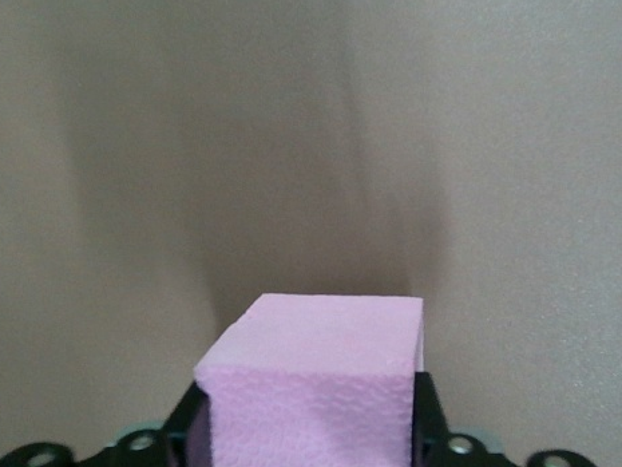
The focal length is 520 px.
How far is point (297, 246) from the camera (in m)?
0.205
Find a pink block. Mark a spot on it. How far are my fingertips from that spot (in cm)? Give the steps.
Where the fingertips would meet: at (315, 413), depth ≈ 16.4 cm
Pink block: at (309, 379), depth ≈ 12.9 cm
Forward = object depth − fingertip depth = 12.9 − 16.4 = -3.5 cm
Right of the fingertips ≈ 0.1 cm
Down from the fingertips ≈ -2.2 cm
Total distance = √(forward² + right² + down²) = √((-3.5)² + 0.1² + (-2.2)²) = 4.1 cm
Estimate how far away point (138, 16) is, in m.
0.205
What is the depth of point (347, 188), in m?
0.200
